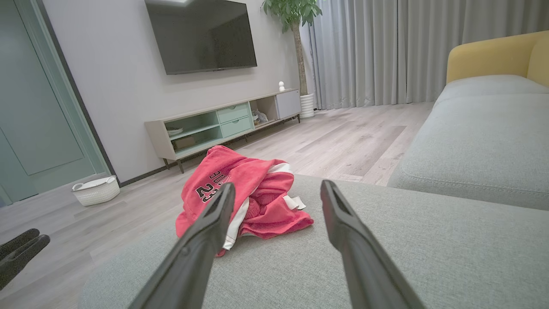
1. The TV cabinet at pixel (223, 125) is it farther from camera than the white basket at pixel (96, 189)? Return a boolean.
True
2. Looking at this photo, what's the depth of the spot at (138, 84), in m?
Roughly 1.914 m from the viewpoint.
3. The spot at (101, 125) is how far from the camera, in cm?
I'd say 177.2 cm.
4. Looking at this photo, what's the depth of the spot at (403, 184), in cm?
Maybe 53.0 cm.
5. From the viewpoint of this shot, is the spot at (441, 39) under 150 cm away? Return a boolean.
False
